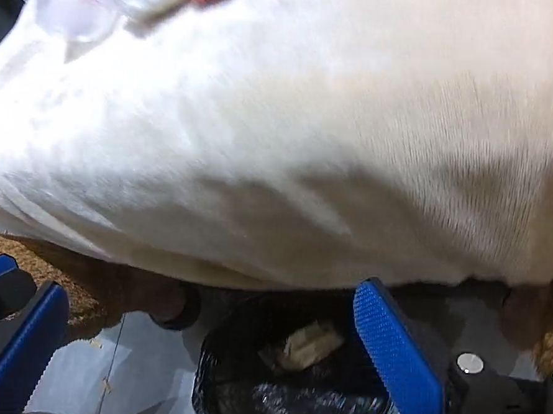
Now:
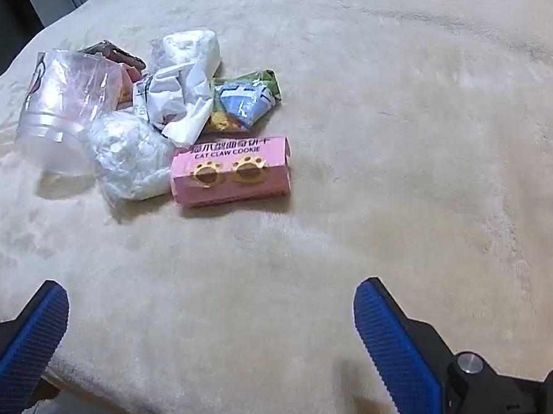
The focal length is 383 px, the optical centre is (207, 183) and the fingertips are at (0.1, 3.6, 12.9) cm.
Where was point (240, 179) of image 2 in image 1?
out of view
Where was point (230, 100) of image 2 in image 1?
out of view
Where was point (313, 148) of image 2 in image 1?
out of view
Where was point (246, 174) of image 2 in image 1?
out of view
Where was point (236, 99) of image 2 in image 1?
out of view
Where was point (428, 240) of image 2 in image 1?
out of view
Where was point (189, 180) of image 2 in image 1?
out of view
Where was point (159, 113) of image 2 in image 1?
out of view
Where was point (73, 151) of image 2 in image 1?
[93, 0]
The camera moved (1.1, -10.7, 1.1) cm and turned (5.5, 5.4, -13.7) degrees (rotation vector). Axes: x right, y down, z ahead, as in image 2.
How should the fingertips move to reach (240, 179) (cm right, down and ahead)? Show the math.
Match in image 1: out of view, so can't triangulate
Depth by eye ≈ 19.7 cm
Right of the camera = (x - centre x) × depth / focal length = (240 - 207) × 19.7 / 383 = 1.7 cm
Down from the camera = (y - centre y) × depth / focal length = (179 - 183) × 19.7 / 383 = -0.2 cm
Offset = (right, down, depth) - fingertips = (1.7, -0.2, 19.7) - (0.1, 3.6, 12.9) = (1.6, -3.8, 6.8) cm
Is that point where the fingertips would close? no
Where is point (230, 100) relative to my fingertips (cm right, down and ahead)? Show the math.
Match in image 1: out of view, so can't triangulate
Depth by eye ≈ 24.2 cm
Right of the camera ≈ 1.4 cm
Down from the camera ≈ -5.4 cm
Offset = (right, down, depth) - fingertips = (1.4, -5.4, 24.2) - (0.1, 3.6, 12.9) = (1.3, -9.0, 11.3) cm
Is that point where the fingertips would close? no
